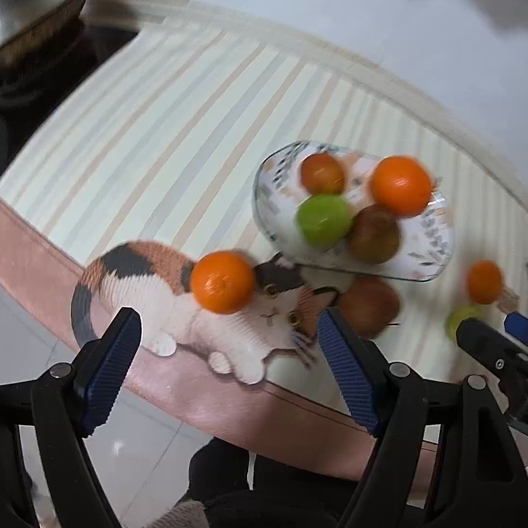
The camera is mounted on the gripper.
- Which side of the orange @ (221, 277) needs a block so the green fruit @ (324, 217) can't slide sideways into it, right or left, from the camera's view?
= right
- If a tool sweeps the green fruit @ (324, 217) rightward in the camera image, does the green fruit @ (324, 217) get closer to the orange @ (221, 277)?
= no
